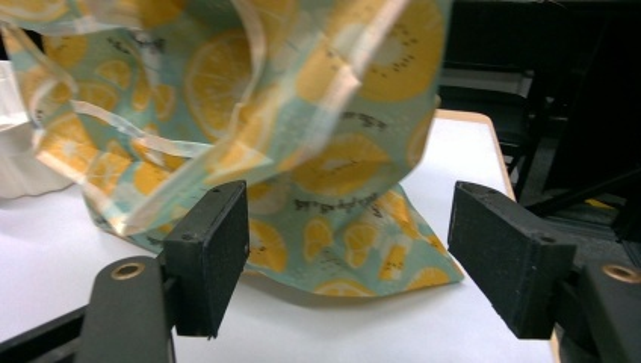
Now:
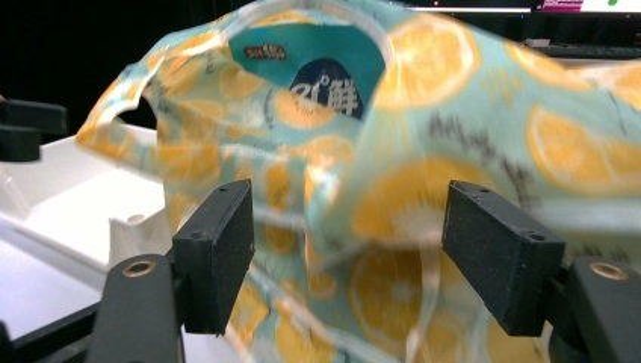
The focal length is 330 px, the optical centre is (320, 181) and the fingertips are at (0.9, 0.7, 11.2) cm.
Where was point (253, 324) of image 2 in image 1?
[115, 176]
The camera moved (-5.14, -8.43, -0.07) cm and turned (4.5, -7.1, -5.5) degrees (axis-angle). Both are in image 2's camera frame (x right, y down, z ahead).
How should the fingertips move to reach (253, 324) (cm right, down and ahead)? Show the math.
Match in image 1: (115, 176)
Lens distortion: small
With the camera's turn undone = (115, 176) rotated by (-4.5, 7.1, 5.5) degrees = (168, 185)
Parallax in y = 185 − 324 = -139 px
Pixels from centre = 185 − 181 = 4 px
Depth = (focal length × move down − pixels from centre × move ahead) ÷ parallax = (330 × (-8.43) − 4 × (-0.07)) ÷ (-139) = (-2781.9 − (-0.28)) ÷ (-139) = -2781.62 ÷ (-139) = 20.0 cm
Right of the camera = (x − centre x) × depth ÷ focal length = (253 − 320) × 20.0 ÷ 330 = -4.1 cm
Down from the camera = (y − centre y) × depth ÷ focal length = (324 − 181) × 20.0 ÷ 330 = 8.7 cm
Offset = (right, down, depth) − fingertips = (-4.1, 8.7, 20.0) − (0.9, 0.7, 11.2) = (-5.0, 8.0, 8.8) cm
Would closing now pinch that exact spot? no
